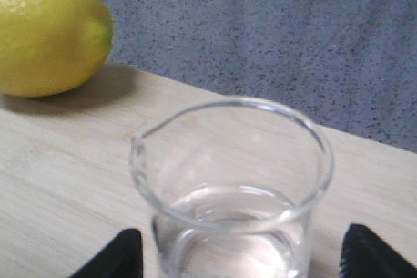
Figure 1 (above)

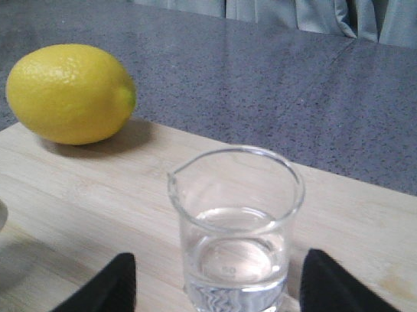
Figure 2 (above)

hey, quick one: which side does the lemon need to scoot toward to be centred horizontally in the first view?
right

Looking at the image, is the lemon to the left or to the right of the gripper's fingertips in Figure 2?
left

